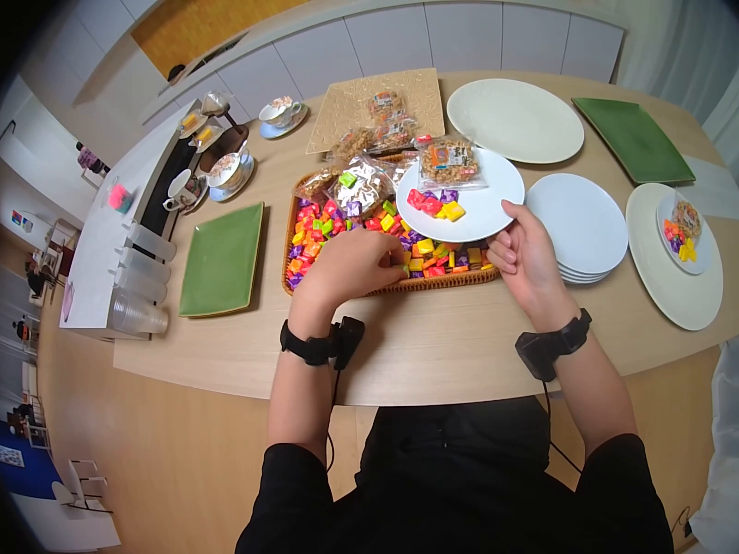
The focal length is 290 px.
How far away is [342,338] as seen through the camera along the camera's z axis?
0.350 m

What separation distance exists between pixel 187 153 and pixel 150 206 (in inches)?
8.61

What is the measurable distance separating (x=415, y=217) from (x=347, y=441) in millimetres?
1030

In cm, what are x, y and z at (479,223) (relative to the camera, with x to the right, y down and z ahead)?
(13.5, -6.8, 32.7)

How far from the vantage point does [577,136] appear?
1.368ft

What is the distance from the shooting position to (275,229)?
1.838 feet

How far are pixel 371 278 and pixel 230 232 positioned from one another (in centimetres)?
39.1

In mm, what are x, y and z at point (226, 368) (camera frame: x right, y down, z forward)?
(-288, 176, 493)

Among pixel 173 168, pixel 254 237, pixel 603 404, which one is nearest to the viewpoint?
pixel 603 404

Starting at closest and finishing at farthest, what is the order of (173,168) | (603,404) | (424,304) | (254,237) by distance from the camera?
(603,404)
(424,304)
(254,237)
(173,168)

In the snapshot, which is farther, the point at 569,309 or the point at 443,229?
the point at 443,229

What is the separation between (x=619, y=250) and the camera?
11.42 inches

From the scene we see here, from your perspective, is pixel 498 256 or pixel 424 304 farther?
pixel 424 304

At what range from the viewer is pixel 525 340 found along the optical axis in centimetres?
28.9

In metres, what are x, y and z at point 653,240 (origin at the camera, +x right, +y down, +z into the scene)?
(0.519, -0.077, 0.321)

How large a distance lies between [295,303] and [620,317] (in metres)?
0.478

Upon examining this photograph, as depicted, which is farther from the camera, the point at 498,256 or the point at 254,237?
the point at 254,237

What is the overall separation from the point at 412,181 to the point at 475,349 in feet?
0.839

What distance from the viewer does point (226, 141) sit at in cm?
74.7

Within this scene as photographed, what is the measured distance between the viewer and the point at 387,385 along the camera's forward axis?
39.4 centimetres

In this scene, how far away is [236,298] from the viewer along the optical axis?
1.634ft

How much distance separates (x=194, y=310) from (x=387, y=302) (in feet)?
1.371

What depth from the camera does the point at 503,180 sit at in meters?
0.338
